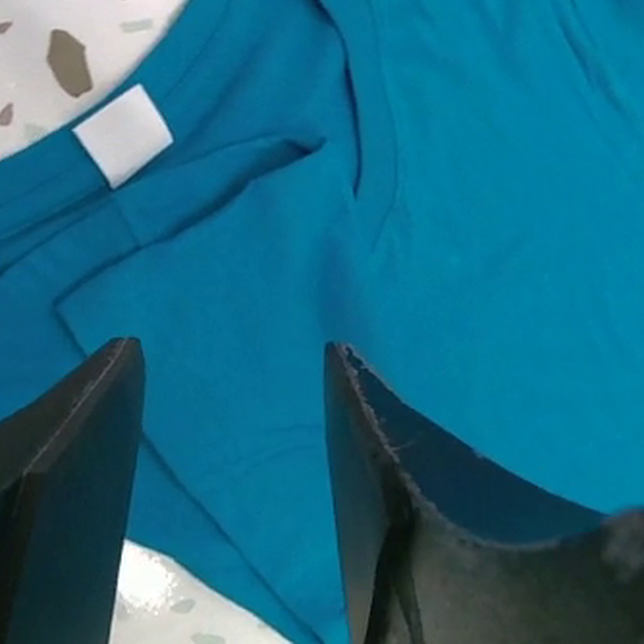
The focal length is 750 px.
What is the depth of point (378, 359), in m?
0.28
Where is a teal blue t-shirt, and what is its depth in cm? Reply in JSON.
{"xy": [473, 93], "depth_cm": 30.5}
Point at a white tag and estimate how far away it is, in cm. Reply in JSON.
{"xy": [126, 132], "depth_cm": 23.9}
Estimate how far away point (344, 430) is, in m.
0.11
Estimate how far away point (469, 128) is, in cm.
30.5
